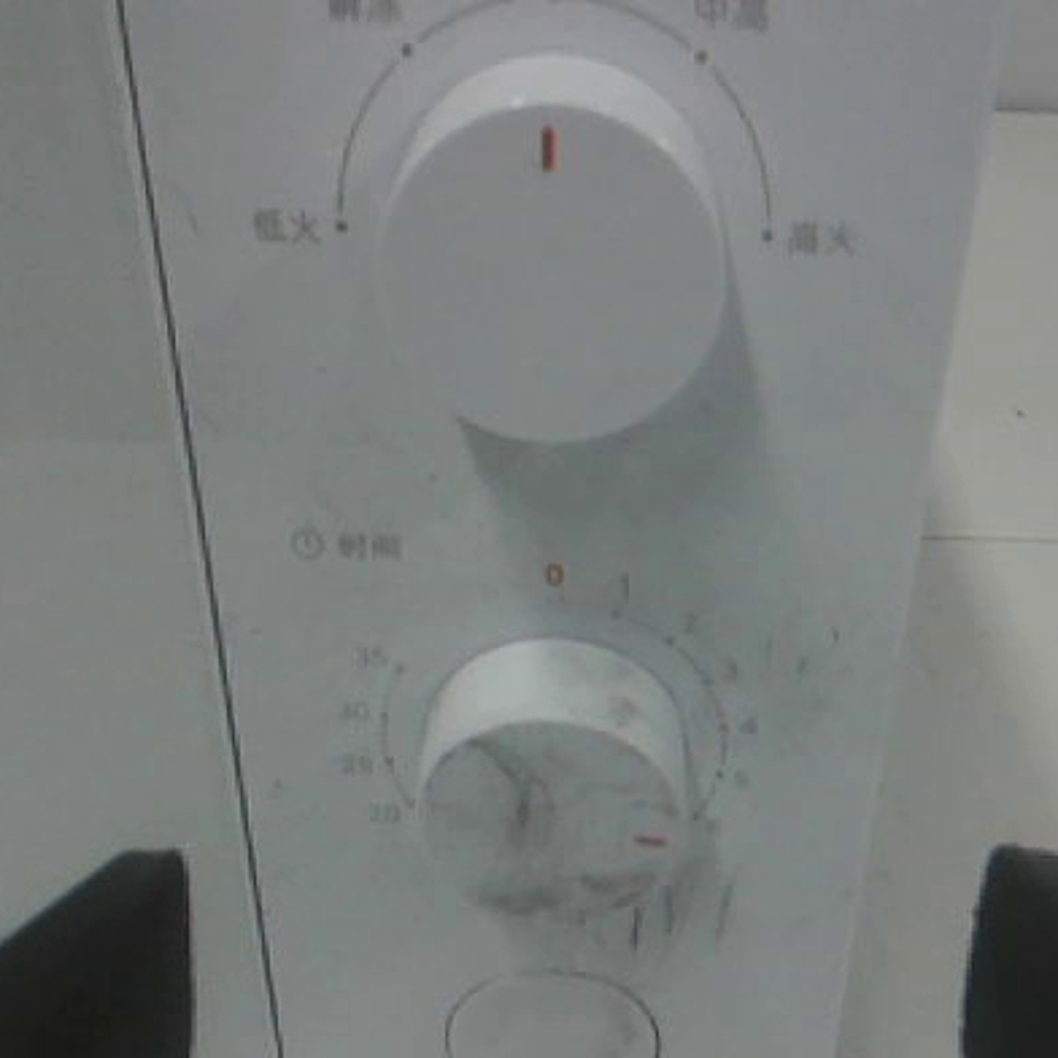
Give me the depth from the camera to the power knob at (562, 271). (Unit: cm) 14 cm
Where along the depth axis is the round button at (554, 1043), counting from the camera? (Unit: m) 0.23 m
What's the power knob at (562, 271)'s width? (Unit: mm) 35 mm
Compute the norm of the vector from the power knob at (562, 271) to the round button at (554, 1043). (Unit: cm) 14 cm
